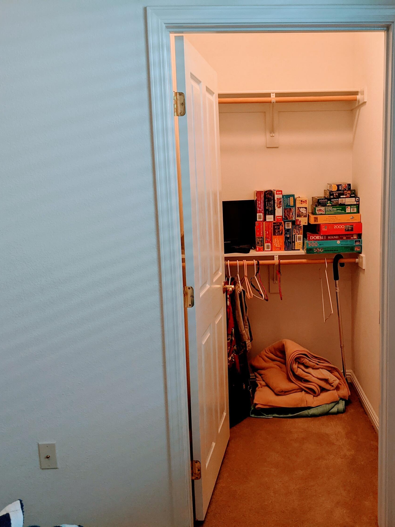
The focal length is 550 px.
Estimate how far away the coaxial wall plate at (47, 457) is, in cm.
221.0
